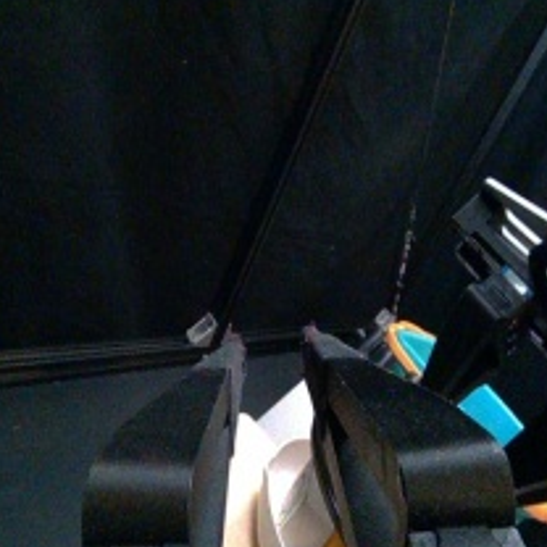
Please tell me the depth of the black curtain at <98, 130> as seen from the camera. Roughly 14.0 inches.
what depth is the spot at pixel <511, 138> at Roughly 41.3 inches.
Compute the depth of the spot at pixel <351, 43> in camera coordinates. Roughly 20.2 inches.
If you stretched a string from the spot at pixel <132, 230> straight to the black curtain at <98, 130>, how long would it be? Roughly 3.7 inches.
